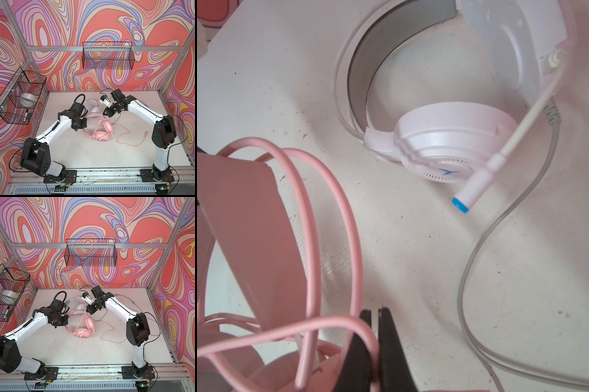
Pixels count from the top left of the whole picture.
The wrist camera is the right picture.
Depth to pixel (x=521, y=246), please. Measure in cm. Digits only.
21.9
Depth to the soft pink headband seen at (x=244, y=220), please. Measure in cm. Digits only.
12.4
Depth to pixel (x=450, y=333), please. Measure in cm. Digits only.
22.3
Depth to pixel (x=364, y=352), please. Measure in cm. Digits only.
6.8
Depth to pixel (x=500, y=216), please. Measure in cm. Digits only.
22.0
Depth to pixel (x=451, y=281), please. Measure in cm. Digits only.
22.9
